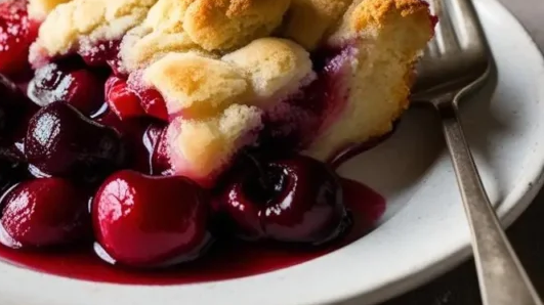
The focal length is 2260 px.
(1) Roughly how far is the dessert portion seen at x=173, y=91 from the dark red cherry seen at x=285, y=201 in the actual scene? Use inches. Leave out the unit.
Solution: 1.4
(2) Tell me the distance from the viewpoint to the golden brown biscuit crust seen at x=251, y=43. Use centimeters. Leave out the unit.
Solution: 49.5
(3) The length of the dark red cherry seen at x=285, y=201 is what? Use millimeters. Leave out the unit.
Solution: 28
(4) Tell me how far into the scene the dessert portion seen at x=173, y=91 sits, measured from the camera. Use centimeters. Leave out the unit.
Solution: 48.6
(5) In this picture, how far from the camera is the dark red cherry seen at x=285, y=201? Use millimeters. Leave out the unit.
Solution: 475
